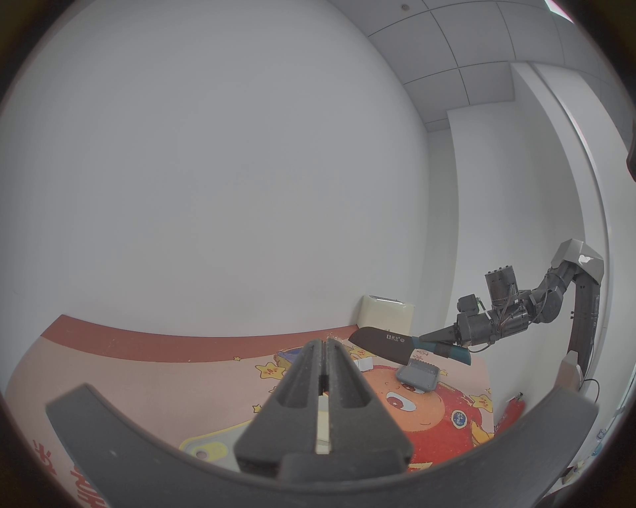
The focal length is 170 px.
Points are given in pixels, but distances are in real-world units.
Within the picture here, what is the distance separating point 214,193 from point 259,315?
35.3 cm

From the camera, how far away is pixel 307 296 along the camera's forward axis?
581 millimetres

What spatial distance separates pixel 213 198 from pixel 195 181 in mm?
62

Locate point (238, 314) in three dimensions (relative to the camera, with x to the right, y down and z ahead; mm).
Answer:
(-213, 165, 430)

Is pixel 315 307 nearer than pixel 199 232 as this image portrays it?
No

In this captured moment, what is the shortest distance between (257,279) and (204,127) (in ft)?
1.421

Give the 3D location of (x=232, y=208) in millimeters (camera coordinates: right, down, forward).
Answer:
(-215, -116, 402)

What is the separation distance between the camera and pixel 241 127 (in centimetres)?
38.4

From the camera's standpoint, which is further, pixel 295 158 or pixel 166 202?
pixel 295 158

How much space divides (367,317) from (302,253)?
413 millimetres

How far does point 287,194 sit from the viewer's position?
50.2 cm

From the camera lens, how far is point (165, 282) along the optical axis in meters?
0.308

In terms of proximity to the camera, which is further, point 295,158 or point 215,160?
point 295,158

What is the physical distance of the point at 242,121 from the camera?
38.3 cm

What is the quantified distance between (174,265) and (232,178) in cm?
25.5

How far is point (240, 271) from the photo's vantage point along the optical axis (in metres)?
0.430

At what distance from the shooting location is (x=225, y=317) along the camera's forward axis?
16.03 inches

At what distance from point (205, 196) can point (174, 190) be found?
7.7cm

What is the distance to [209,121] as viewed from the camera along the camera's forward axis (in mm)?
328

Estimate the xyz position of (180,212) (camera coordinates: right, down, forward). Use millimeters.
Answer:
(-310, -96, 322)

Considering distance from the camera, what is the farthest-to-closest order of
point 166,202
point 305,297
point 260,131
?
point 305,297 → point 260,131 → point 166,202

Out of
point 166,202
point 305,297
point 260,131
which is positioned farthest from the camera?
point 305,297

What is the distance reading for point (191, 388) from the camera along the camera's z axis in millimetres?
196
